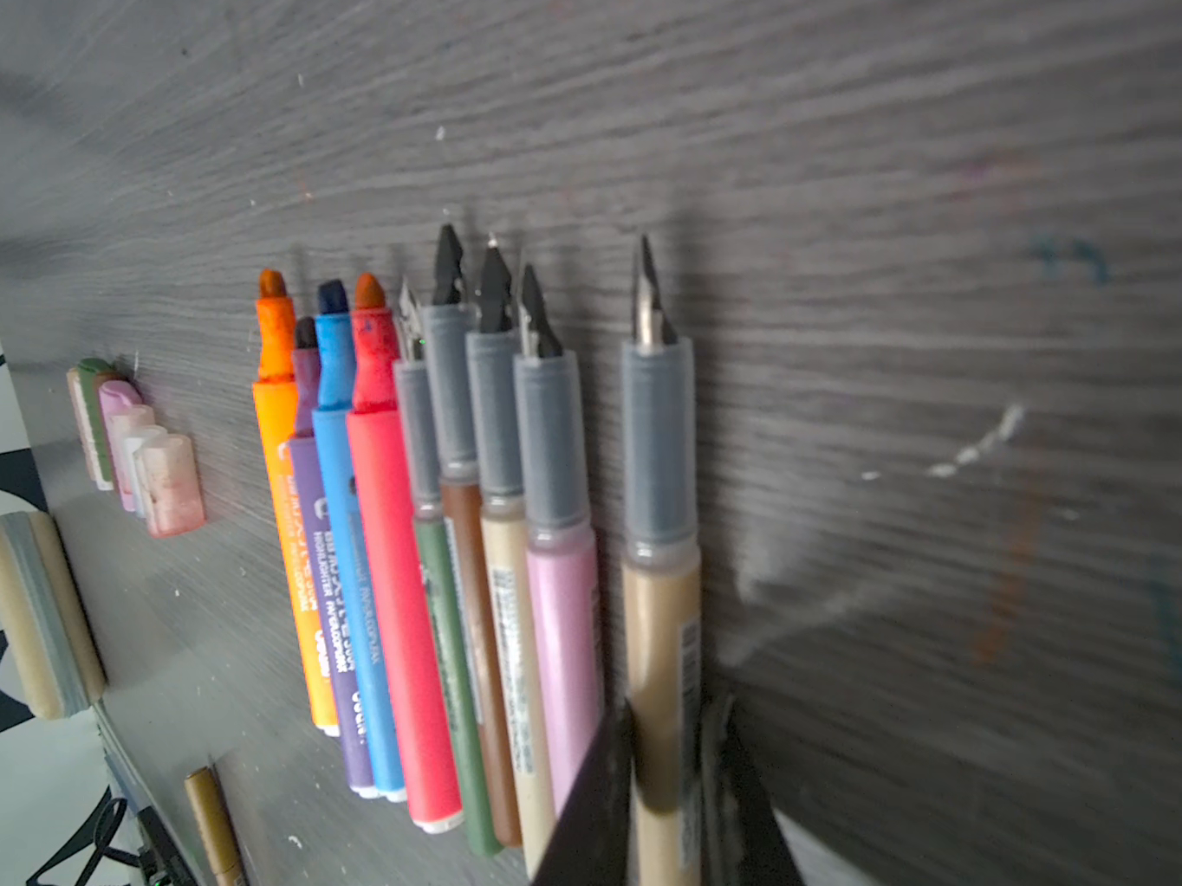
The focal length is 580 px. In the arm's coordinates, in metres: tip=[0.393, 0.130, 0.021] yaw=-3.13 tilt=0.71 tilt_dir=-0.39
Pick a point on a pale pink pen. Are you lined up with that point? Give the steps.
Pale pink pen: at (548, 373)
Going straight down, the gripper lands at: (665, 734)
Gap right in the image ≈ -0.018 m
Gap up in the image ≈ 0.054 m
Image right, in the arm's axes = (cos(yaw), sin(yaw)) = (cos(-3.13), sin(-3.13)) = (-1.000, -0.012)
Image up, in the arm's axes = (-sin(yaw), cos(yaw)) = (0.012, -1.000)
Move = gap right * image right + gap up * image up = -0.018 * (-1.000, -0.012) + 0.054 * (0.012, -1.000) = (0.019, -0.054) m
Goal = tip + move = (0.393, 0.130) + (0.019, -0.054) = (0.412, 0.076) m
Length of the move = sqrt(0.019^2 + (-0.054)^2) = 0.057 m
Lined up (within 0.02 m)? 0.057 >= 0.02, so no
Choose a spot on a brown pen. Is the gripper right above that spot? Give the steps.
Brown pen: at (444, 316)
Going straight down, the gripper lands at: (665, 734)
Gap right in the image ≈ -0.044 m
Gap up in the image ≈ 0.062 m
Image right, in the arm's axes = (cos(yaw), sin(yaw)) = (cos(-3.13), sin(-3.13)) = (-1.000, -0.012)
Image up, in the arm's axes = (-sin(yaw), cos(yaw)) = (0.012, -1.000)
Move = gap right * image right + gap up * image up = -0.044 * (-1.000, -0.012) + 0.062 * (0.012, -1.000) = (0.045, -0.061) m
Goal = tip + move = (0.393, 0.130) + (0.045, -0.061) = (0.438, 0.069) m
Length of the move = sqrt(0.045^2 + (-0.061)^2) = 0.076 m
Lined up (within 0.02 m)? 0.076 >= 0.02, so no
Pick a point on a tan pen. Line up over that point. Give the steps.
Tan pen: at (658, 363)
Going straight down, the gripper lands at: (665, 734)
Gap right in the image ≈ 0.002 m
Gap up in the image ≈ 0.058 m
Image right, in the arm's axes = (cos(yaw), sin(yaw)) = (cos(-3.13), sin(-3.13)) = (-1.000, -0.012)
Image up, in the arm's axes = (-sin(yaw), cos(yaw)) = (0.012, -1.000)
Move = gap right * image right + gap up * image up = 0.002 * (-1.000, -0.012) + 0.058 * (0.012, -1.000) = (-0.001, -0.058) m
Goal = tip + move = (0.393, 0.130) + (-0.001, -0.058) = (0.392, 0.072) m
Length of the move = sqrt((-0.001)^2 + (-0.058)^2) = 0.058 m
Lined up already (within 0.02 m)? 0.058 >= 0.02, so no
